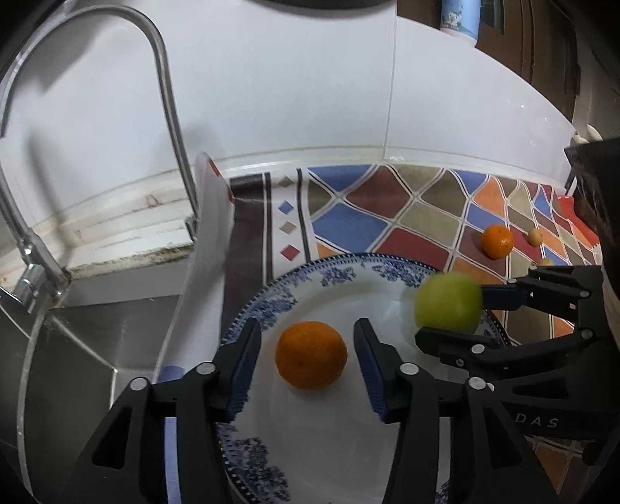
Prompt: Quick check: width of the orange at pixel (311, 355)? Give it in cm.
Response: approx. 3.4 centimeters

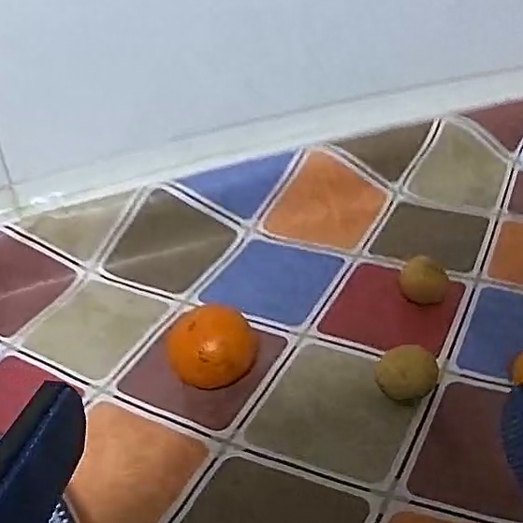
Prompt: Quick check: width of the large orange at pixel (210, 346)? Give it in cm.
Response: approx. 4.3 centimeters

